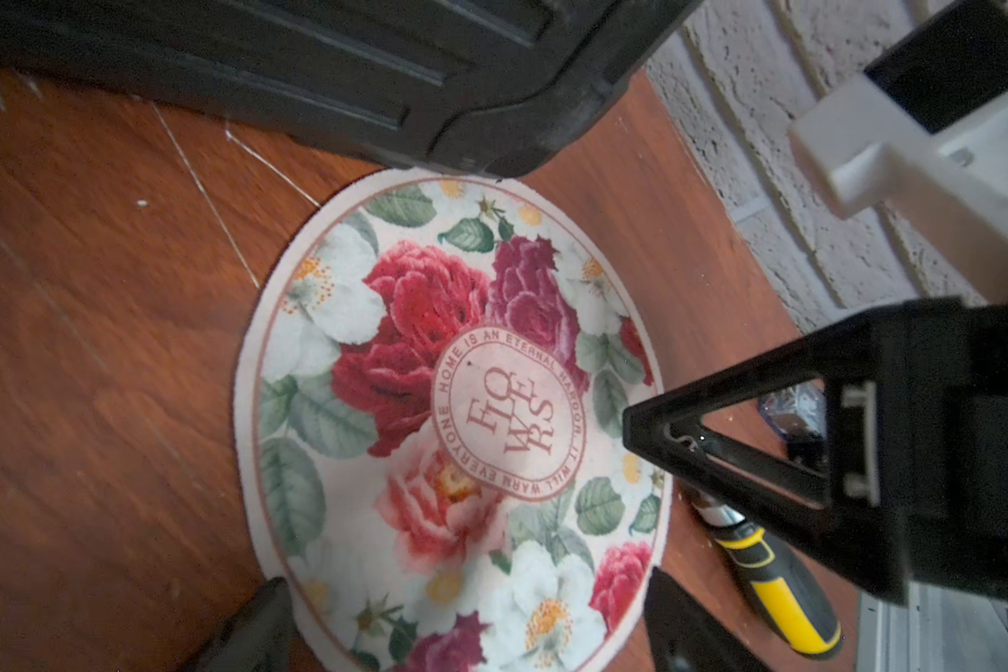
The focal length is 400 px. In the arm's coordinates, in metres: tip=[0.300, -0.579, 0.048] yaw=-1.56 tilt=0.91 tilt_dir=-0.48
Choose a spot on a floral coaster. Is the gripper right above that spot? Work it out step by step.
Floral coaster: at (405, 317)
Going straight down, the gripper lands at: (426, 568)
Error right in the picture ≈ -0.010 m
Error up in the picture ≈ 0.072 m
Picture right, in the arm's axes = (cos(yaw), sin(yaw)) = (cos(-1.56), sin(-1.56)) = (0.011, -1.000)
Picture up, in the arm's axes = (-sin(yaw), cos(yaw)) = (1.000, 0.011)
Move = error right × picture right + error up × picture up = -0.010 × (0.011, -1.000) + 0.072 × (1.000, 0.011) = (0.072, 0.011) m
Target = tip + move = (0.300, -0.579) + (0.072, 0.011) = (0.372, -0.568) m
Distance to move = √(0.072² + 0.011²) = 0.073 m
Lined up (within 0.02 m)? 0.073 ≥ 0.02, so no
